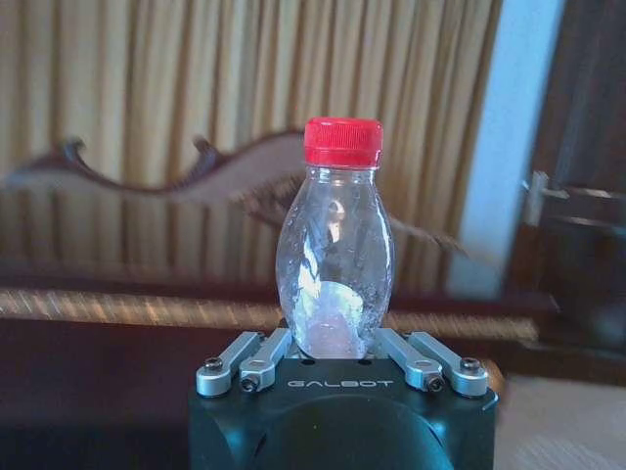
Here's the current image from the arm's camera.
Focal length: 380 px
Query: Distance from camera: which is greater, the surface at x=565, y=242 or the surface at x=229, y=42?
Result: the surface at x=229, y=42
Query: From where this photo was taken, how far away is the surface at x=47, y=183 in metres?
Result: 1.67 metres
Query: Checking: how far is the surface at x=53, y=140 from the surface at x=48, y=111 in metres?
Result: 0.16 metres
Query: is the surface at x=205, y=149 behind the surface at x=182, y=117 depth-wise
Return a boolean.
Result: false
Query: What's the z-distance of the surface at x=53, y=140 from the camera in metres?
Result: 2.19 metres
